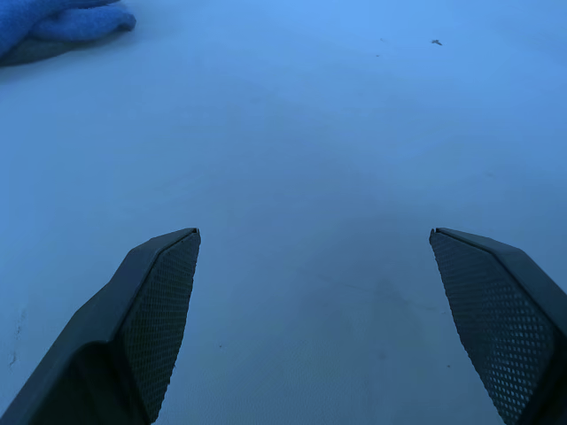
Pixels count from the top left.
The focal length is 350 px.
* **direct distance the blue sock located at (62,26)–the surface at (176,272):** 9 inches.
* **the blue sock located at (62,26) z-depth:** 8 inches.
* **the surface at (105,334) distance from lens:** 2 inches.
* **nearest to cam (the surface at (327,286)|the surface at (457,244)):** The surface at (457,244).
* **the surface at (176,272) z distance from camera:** 3 inches.
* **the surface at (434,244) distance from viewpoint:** 4 inches.
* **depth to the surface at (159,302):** 3 inches.
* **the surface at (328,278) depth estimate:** 5 inches.
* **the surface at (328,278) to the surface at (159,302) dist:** 2 inches.
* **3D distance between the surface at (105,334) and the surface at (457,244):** 3 inches.
